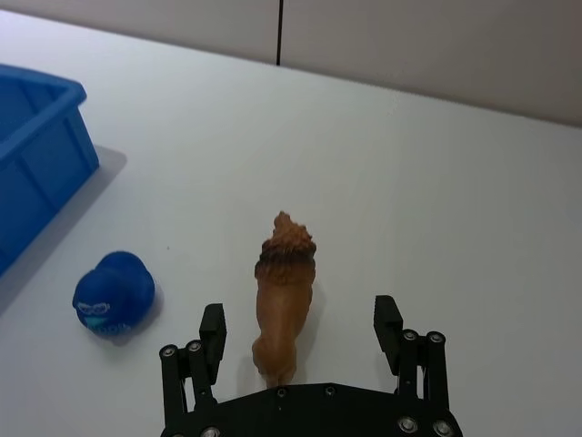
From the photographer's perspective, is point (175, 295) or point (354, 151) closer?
point (175, 295)

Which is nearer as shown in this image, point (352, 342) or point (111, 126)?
point (352, 342)

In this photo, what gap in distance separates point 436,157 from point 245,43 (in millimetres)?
269

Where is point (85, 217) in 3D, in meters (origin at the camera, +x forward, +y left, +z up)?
(0.272, 0.156, 0.001)

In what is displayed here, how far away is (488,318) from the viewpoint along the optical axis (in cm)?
24.4

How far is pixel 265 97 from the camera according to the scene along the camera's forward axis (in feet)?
1.288

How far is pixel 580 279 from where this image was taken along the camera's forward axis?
0.891 ft

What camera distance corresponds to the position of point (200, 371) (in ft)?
0.452

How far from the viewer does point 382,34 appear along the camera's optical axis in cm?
39.0

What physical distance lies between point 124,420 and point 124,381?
20 millimetres

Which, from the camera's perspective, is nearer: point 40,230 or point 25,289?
point 25,289

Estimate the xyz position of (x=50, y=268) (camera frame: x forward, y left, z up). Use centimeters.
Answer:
(24.2, 16.3, -3.4)

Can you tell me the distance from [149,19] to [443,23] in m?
0.350

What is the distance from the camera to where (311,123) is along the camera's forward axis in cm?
36.9

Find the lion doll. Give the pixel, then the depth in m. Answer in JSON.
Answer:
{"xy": [284, 295], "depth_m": 0.182}

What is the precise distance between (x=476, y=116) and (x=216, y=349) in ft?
1.241

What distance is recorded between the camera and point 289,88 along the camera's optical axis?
407 mm

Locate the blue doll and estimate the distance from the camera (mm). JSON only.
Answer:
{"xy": [114, 293], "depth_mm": 193}

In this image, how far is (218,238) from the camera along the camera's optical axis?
0.271 meters
